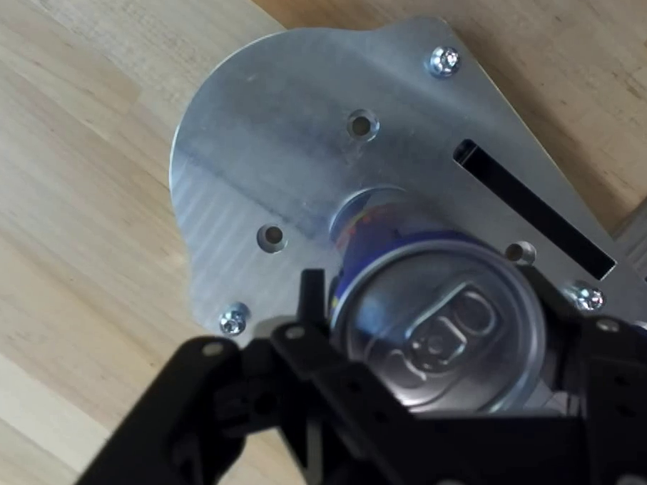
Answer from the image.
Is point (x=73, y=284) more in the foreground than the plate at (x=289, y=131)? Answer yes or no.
no
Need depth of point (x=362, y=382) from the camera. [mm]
94 millimeters
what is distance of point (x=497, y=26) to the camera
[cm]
25.5 centimeters
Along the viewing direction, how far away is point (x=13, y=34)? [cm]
26.1 centimeters
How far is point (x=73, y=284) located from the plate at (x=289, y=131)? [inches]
5.8 inches
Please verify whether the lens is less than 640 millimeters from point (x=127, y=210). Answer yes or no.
yes
